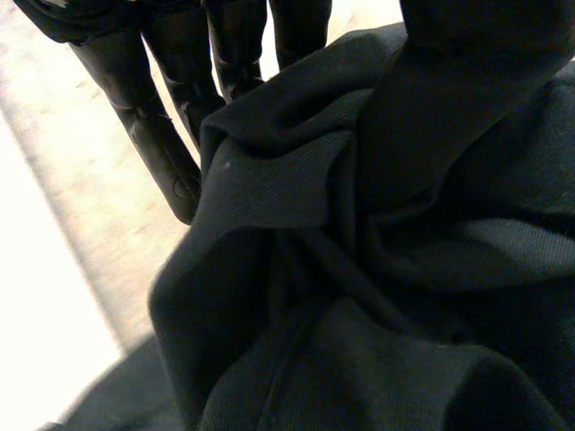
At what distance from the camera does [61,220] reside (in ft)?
1.861

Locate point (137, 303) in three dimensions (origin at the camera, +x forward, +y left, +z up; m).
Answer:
(0.536, 0.231, -0.131)

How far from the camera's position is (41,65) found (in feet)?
2.047

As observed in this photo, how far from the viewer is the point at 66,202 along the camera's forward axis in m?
0.575

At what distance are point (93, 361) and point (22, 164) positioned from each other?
352 millimetres

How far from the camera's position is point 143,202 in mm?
570

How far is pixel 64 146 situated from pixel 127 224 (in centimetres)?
18.3

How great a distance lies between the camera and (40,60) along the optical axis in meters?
0.626

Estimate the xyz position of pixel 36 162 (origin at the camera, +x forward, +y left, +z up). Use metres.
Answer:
(0.594, 0.428, 0.096)

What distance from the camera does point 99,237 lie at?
0.561 metres

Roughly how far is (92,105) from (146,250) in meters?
0.279

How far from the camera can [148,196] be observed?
0.572 meters

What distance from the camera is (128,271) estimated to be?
547 mm

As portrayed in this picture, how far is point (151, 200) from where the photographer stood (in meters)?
0.571

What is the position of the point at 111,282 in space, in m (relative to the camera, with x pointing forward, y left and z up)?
(0.544, 0.274, -0.099)

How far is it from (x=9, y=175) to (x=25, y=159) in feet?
0.220

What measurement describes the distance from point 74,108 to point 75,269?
28.3 centimetres

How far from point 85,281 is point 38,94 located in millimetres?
349
